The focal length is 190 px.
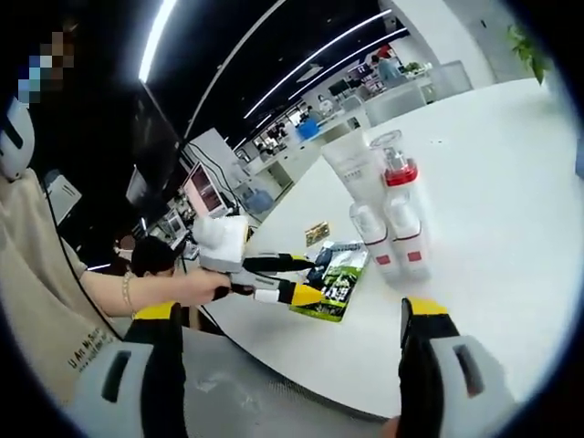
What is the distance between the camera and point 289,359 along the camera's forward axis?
217 mm

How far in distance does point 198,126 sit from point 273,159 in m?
2.425

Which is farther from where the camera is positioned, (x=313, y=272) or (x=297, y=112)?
(x=297, y=112)

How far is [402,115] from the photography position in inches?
31.49

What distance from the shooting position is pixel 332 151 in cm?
20.8

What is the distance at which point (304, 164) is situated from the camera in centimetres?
289.2

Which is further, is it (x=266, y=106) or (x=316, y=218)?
(x=266, y=106)

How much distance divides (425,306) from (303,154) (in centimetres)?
289.0

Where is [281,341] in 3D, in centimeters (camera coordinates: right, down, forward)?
(-1.4, 19.2, 25.4)

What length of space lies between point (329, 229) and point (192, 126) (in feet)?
15.576

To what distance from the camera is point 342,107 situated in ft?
10.048

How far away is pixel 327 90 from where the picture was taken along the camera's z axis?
4557 mm

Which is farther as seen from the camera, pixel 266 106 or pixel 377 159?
pixel 266 106

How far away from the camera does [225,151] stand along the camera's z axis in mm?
4372

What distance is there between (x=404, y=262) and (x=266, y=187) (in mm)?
3786

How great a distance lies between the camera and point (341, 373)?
16.0 centimetres

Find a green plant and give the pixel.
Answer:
(529,41)

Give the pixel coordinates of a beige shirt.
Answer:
(46, 301)

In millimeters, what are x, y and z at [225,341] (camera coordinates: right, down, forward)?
(-134, 257, 323)
